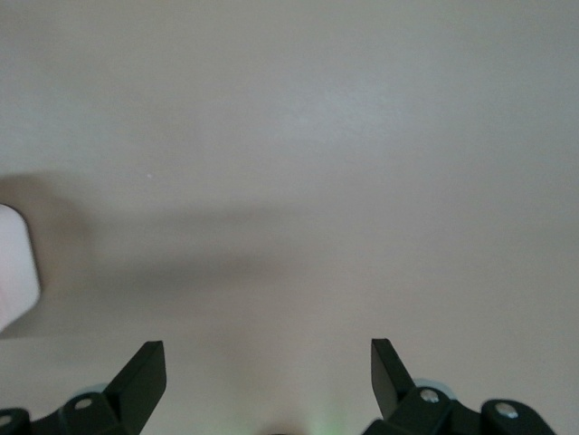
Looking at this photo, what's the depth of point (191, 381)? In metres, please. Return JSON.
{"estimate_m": 0.662}
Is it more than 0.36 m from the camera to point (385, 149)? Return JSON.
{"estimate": true}
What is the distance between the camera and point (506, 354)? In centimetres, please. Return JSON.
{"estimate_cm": 65.6}
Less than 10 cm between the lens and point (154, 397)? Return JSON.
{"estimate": false}
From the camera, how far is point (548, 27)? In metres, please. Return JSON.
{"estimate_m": 0.552}
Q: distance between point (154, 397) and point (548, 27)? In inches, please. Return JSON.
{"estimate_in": 28.5}
